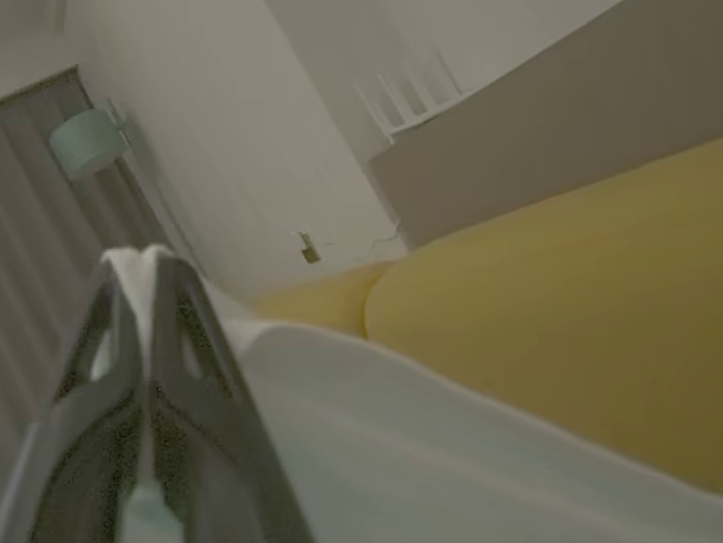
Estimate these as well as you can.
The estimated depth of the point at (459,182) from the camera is five feet.
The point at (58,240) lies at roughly eleven feet from the camera.
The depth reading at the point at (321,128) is six feet.
